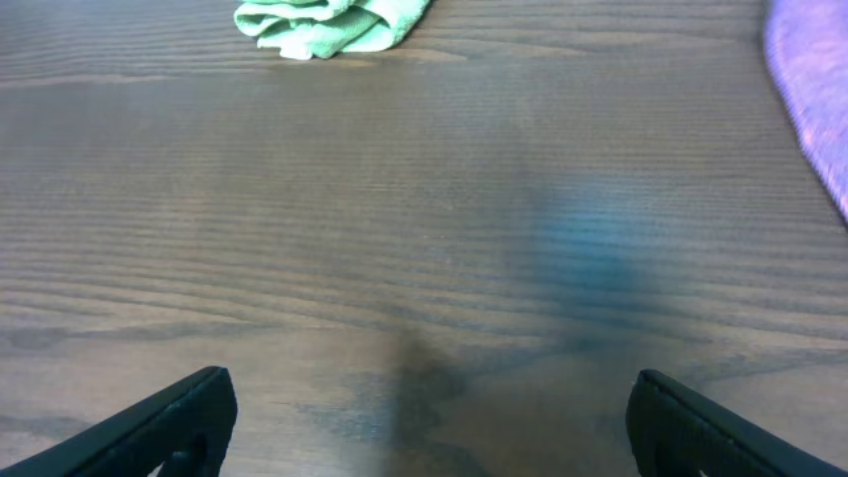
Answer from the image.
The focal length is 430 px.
**Tell me the sideways offset of the green cloth @ column 319, row 28 relative to the end effector. Use m. A rough figure will do. Leave out the unit. Count left as positive.**
0.07

**Report the horizontal and vertical correction that brings the gripper in line with the purple cloth @ column 808, row 21. Use m. A rough figure will do. Leave out the unit. Use signs: + is left and down.**
-0.22, -0.08

**how about the green cloth @ column 319, row 28, up or down from the gripper axis in the gripper cam?**
up

**How much further along its pointing direction must the tool tip go to reach the level of the green cloth @ column 319, row 28 in m? A rough figure will do. Leave out the unit.**
0.25

**Give the depth of the purple cloth @ column 808, row 21 relative to the camera. Use m. A rough figure will do. Leave out the unit.**
0.25

